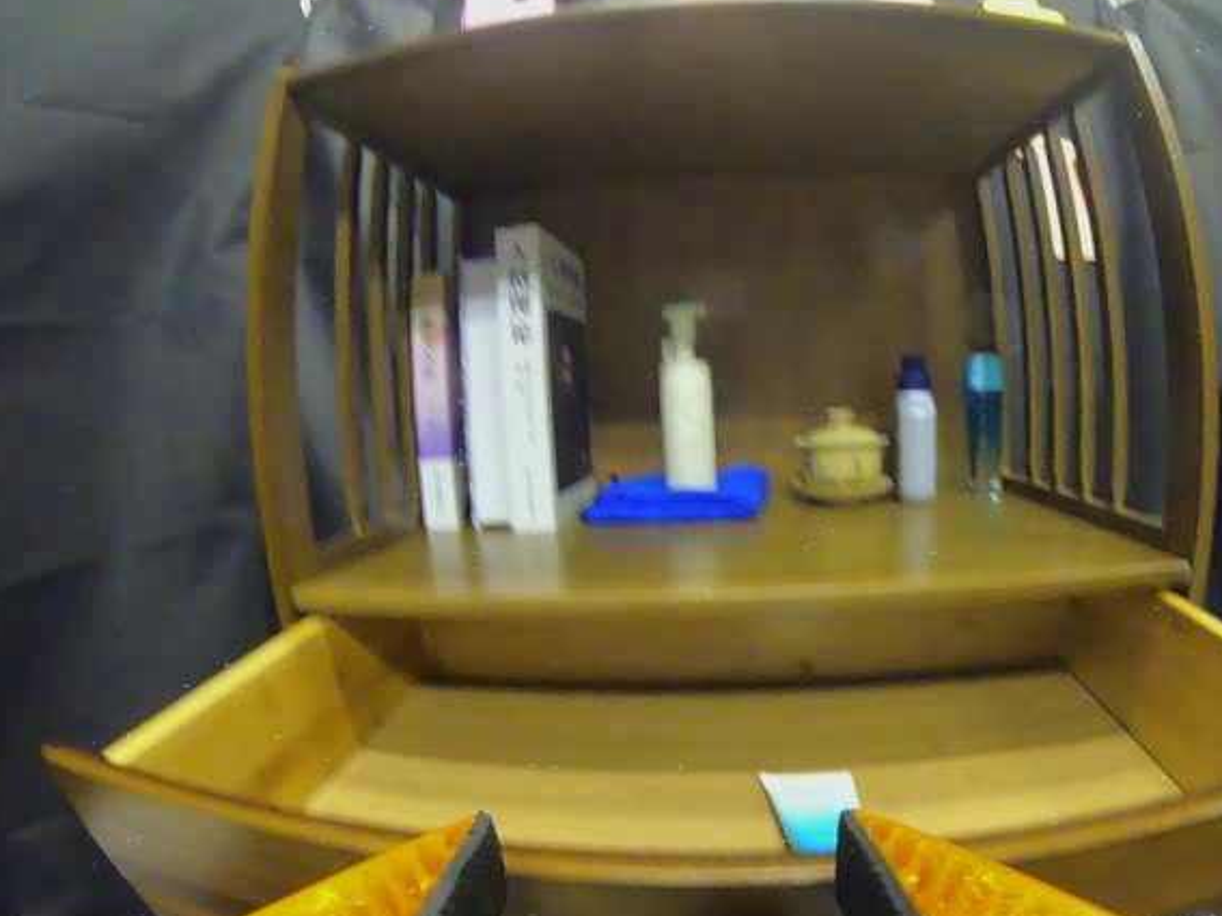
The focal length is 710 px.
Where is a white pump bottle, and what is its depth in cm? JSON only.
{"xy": [688, 373], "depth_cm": 57.7}
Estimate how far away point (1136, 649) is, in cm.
35.3
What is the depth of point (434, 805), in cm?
35.6
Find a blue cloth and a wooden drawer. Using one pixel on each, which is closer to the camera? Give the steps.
Blue cloth: at (630, 503), depth ≈ 56.1 cm
Wooden drawer: at (1147, 766), depth ≈ 31.1 cm
Depths: 31.1 < 56.1
Closer to the camera: wooden drawer
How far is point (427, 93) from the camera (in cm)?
37.8
